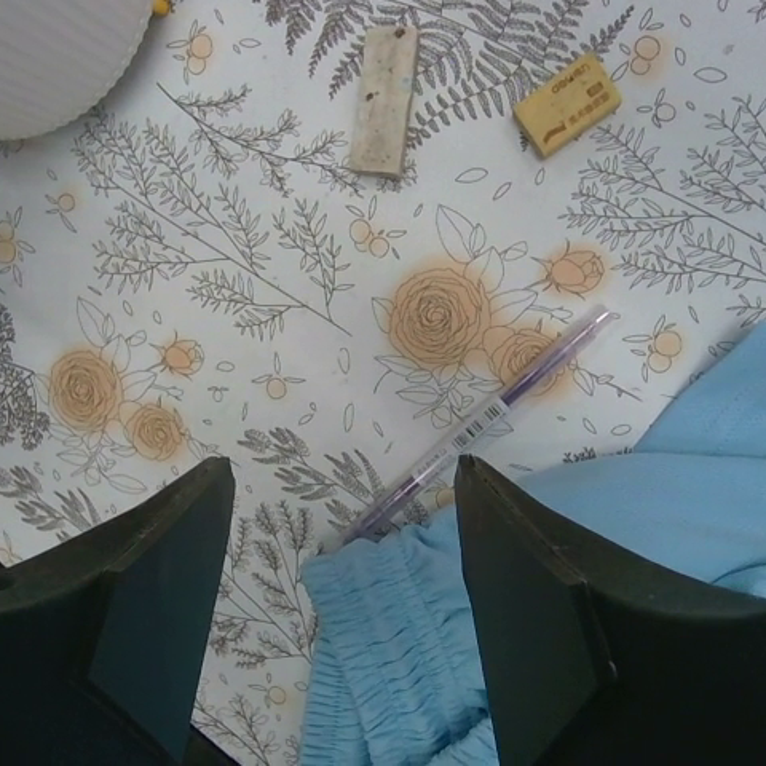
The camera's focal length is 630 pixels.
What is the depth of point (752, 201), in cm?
22.7
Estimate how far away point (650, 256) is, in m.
0.237
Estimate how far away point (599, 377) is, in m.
0.247
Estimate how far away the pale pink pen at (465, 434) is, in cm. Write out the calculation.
True size ≈ 14.4 cm
Opposite edges: (344, 543), (606, 310)
Size in the image = sqrt((606 - 344)^2 + (543 - 310)^2) = 351 px
Distance from the camera = focal length * true size / size in the image = 630 * 14.4 / 351 = 25.8 cm
